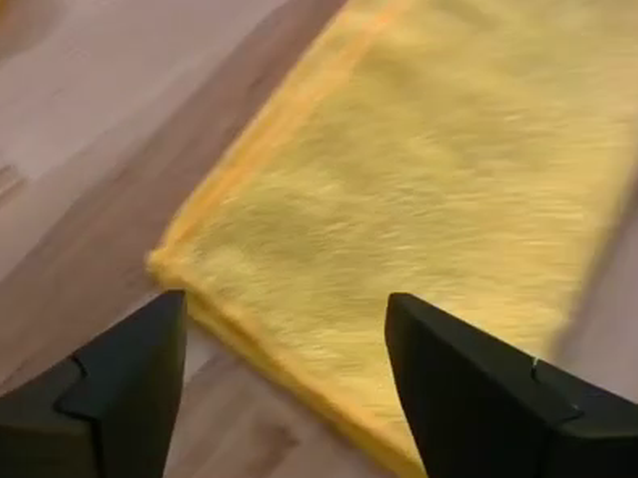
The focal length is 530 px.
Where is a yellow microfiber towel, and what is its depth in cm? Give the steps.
Pixel: (423, 175)
Edge pixels: (311, 49), (586, 269)
Apparent size = sqrt((586 - 311)^2 + (269 - 49)^2) = 352 px
True size ≈ 15.6 cm
Depth = focal length * true size / apparent size = 530 * 15.6 / 352 = 23.5 cm
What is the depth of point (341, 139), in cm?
22.1
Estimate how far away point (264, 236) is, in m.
0.20
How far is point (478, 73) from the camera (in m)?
0.25
